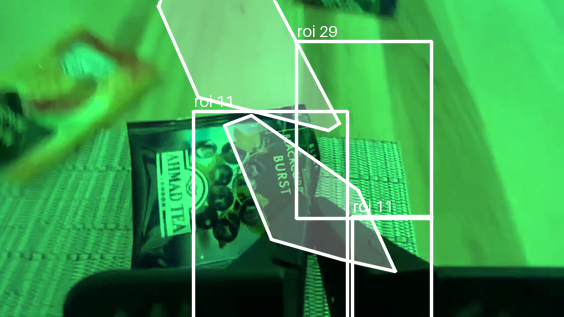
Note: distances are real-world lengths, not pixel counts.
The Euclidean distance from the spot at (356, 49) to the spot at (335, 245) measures 9.2cm.
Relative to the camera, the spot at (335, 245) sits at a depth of 7.6cm.
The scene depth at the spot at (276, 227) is 7.8cm.
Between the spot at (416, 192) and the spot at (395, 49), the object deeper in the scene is the spot at (395, 49).
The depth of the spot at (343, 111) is 11.5cm.
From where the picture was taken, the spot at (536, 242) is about 9.8cm away.
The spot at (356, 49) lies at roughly 12.9cm from the camera.
